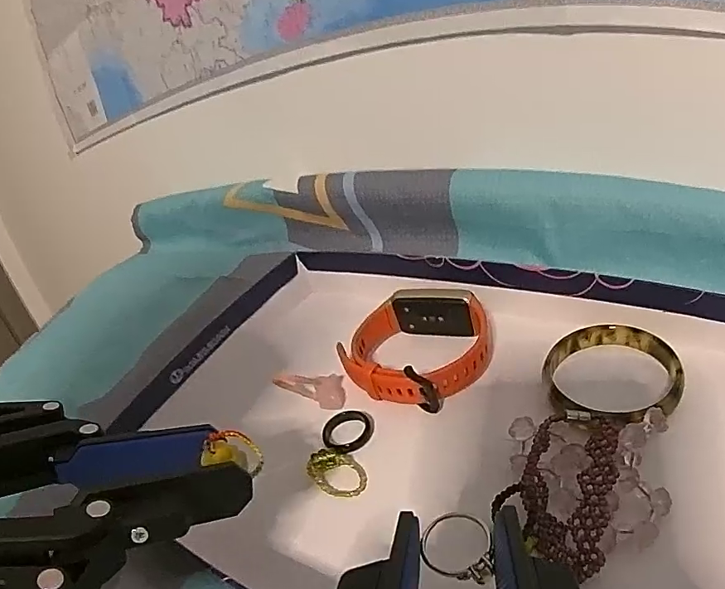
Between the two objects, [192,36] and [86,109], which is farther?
[86,109]

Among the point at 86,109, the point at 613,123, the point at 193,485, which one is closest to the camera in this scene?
the point at 193,485

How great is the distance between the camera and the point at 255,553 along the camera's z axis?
0.583 feet

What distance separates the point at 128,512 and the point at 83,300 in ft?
1.501

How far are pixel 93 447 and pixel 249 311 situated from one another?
0.164 meters

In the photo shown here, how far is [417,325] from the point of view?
257 mm

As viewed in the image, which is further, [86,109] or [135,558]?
[86,109]

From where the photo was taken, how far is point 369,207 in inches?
14.96

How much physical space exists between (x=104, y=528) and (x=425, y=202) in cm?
28.9

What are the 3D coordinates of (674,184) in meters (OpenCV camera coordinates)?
(0.175, -0.073, 0.252)

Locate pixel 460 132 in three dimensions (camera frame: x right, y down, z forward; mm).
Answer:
(61, -111, 329)

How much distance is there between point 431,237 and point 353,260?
0.266ft

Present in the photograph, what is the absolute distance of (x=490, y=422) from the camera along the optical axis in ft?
0.650

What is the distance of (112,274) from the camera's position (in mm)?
536

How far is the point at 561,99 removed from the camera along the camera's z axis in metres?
0.275

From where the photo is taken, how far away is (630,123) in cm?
25.5

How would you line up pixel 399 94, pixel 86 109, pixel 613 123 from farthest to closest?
1. pixel 86 109
2. pixel 399 94
3. pixel 613 123

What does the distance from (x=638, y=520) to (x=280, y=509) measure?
0.138 metres

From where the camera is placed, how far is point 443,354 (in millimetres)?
243

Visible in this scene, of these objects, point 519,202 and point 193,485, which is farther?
point 519,202

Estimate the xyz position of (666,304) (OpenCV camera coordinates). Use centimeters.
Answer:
(13.4, -0.1, 19.8)

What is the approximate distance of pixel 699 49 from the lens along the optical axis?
0.208m

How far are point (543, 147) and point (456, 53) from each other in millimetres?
83
